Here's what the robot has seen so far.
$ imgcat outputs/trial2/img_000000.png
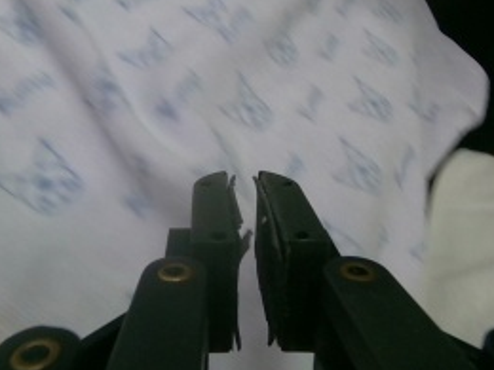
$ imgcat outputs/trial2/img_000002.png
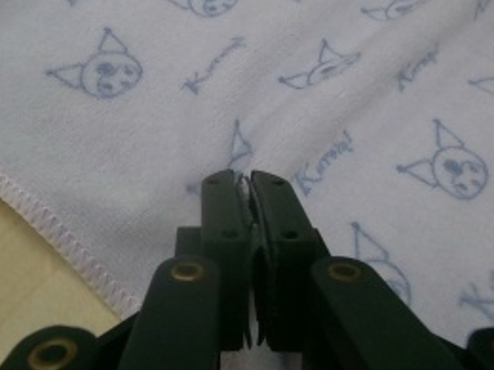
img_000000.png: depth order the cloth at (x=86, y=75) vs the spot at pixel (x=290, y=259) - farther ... the cloth at (x=86, y=75)
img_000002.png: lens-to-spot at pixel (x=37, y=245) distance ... 3.7 inches
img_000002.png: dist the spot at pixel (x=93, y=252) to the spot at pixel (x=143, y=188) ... 0.8 inches
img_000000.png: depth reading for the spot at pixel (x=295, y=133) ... 7.8 inches
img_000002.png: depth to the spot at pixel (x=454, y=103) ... 6.9 inches
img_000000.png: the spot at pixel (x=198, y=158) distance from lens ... 6.7 inches
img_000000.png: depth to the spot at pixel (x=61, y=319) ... 4.2 inches
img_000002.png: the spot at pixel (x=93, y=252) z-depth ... 3.5 inches
